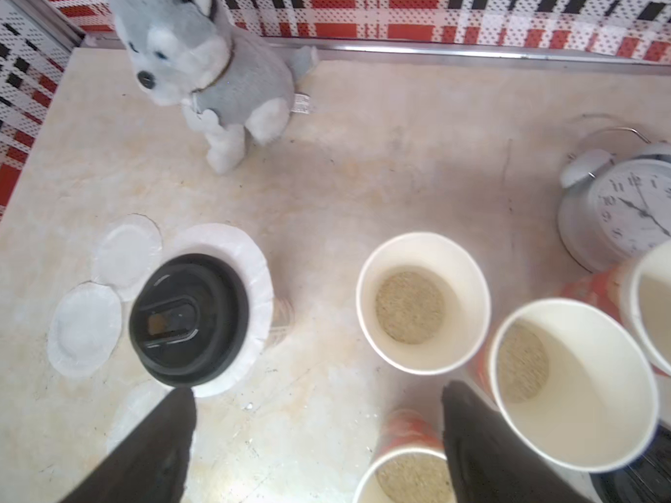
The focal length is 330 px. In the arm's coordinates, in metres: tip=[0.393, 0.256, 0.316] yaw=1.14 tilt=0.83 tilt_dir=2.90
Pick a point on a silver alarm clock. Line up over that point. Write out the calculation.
Silver alarm clock: at (639, 211)
Where the gripper would land: (370, 369)
Error right in the image ~ 0.269 m
Error up in the image ~ 0.138 m
Image right, in the arm's axes = (cos(yaw), sin(yaw)) = (cos(1.14), sin(1.14)) = (0.418, 0.909)
Image up, in the arm's axes = (-sin(yaw), cos(yaw)) = (-0.909, 0.418)
Move = error right * image right + error up * image up = 0.269 * (0.418, 0.909) + 0.138 * (-0.909, 0.418) = (-0.013, 0.302) m
Goal = tip + move = (0.393, 0.256) + (-0.013, 0.302) = (0.380, 0.558) m
Distance to move = sqrt((-0.013)**2 + 0.302**2) = 0.302 m
Lined up before moving (within 0.02 m)? 0.302 >= 0.02, so no
